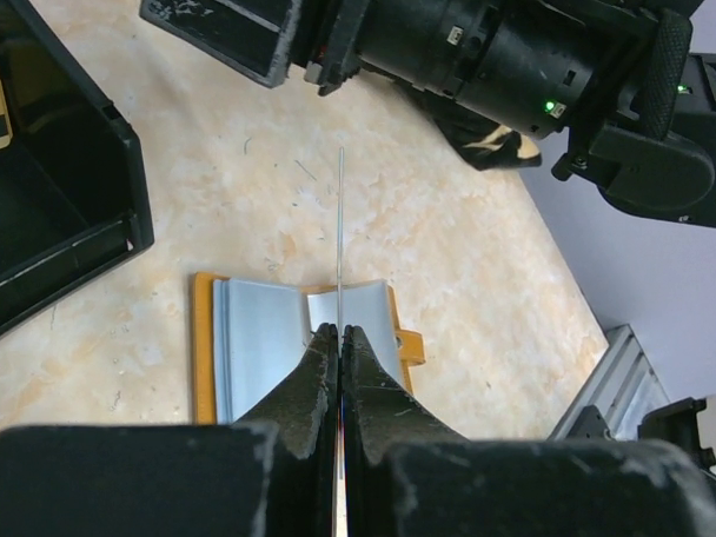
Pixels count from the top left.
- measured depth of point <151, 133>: 0.340m
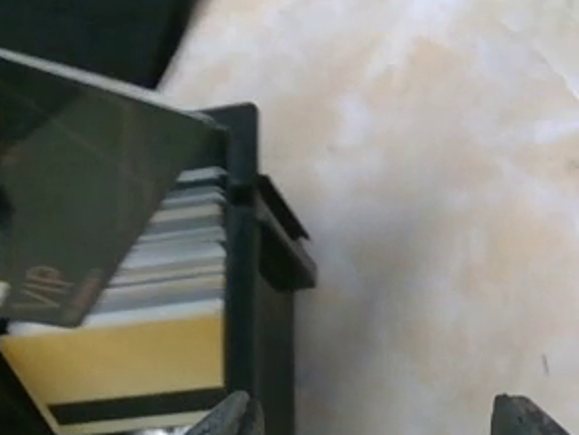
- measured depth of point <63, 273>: 0.213m
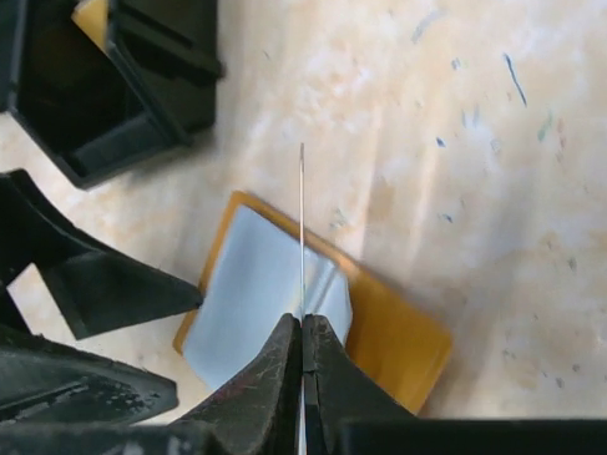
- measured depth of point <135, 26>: 0.290m
